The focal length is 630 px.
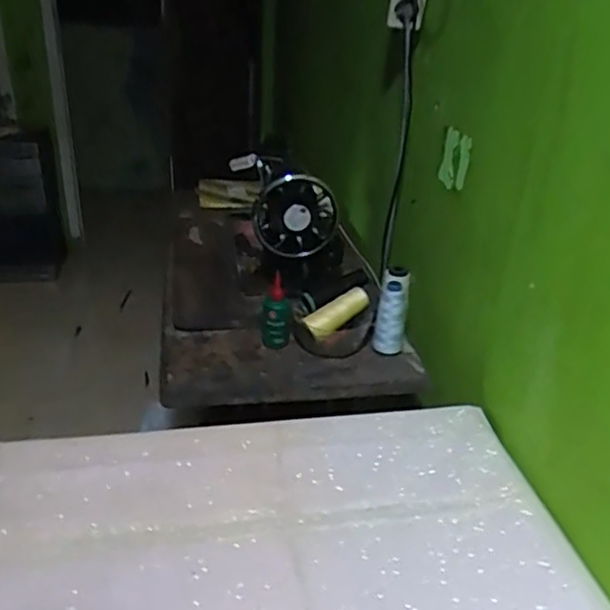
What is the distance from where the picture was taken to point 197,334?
958 millimetres

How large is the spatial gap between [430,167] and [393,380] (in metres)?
0.334

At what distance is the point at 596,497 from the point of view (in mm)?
606

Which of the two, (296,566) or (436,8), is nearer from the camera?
(296,566)

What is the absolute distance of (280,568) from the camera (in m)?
0.620

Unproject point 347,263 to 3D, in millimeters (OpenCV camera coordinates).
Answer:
(74, -72, 1086)

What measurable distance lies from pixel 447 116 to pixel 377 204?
18.69 inches

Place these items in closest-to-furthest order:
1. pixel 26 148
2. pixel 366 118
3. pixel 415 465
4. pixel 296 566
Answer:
1. pixel 296 566
2. pixel 415 465
3. pixel 366 118
4. pixel 26 148

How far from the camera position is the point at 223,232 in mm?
1258

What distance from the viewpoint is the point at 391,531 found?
2.173 feet

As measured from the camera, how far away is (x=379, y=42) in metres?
1.069

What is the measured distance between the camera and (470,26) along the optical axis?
0.818 m

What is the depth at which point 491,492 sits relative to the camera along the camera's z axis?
2.311ft

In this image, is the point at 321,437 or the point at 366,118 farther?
the point at 366,118

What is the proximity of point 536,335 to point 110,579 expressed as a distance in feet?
1.693

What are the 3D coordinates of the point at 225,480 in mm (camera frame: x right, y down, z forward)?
(-88, 196, 704)

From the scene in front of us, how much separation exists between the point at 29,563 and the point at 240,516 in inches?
8.17

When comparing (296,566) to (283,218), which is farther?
(283,218)

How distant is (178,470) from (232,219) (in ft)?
2.300

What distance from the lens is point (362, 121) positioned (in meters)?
1.224

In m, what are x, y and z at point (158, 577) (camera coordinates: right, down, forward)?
(-0.141, 0.263, 0.607)

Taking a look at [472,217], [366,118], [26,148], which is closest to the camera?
[472,217]

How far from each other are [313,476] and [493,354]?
279 mm
